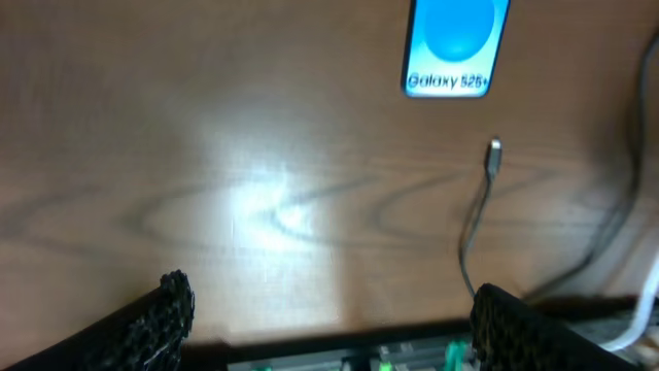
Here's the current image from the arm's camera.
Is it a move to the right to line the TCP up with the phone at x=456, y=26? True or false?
true
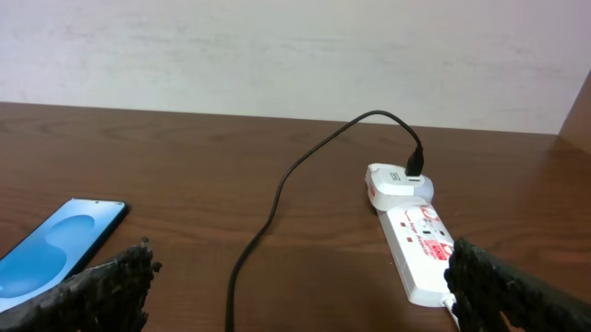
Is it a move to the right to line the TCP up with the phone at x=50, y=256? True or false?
false
